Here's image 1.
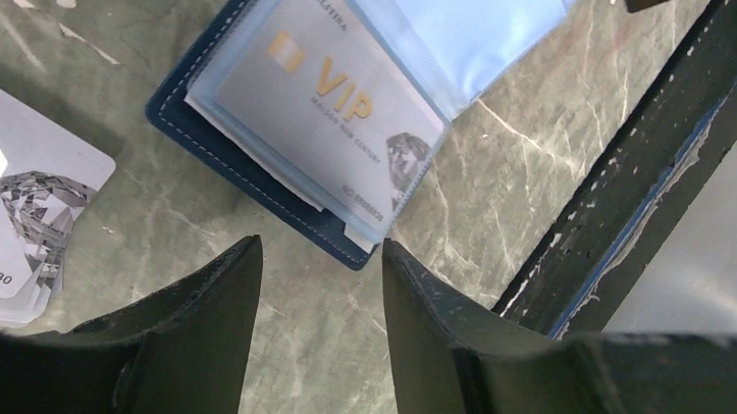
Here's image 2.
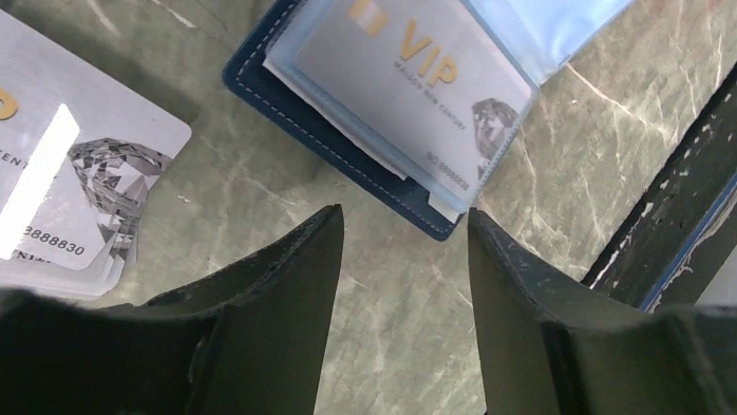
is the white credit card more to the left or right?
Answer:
left
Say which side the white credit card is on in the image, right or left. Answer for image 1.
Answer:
left
